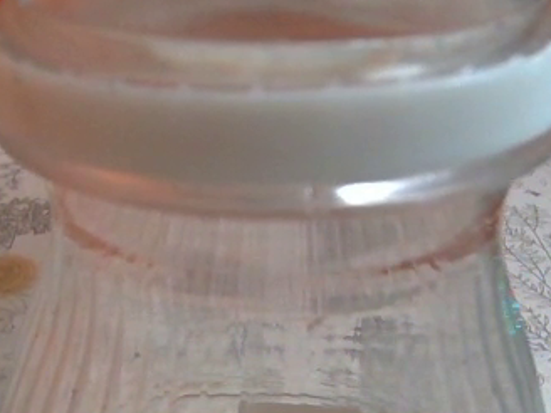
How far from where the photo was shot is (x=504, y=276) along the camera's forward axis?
355 millimetres

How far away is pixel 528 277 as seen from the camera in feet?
1.16

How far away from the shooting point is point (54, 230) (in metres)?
0.39

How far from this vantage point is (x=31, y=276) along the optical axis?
13.51 inches

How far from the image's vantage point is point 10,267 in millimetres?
351

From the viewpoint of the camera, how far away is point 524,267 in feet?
1.19

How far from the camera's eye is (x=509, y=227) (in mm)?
402

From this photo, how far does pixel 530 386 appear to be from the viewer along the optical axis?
27.8 cm
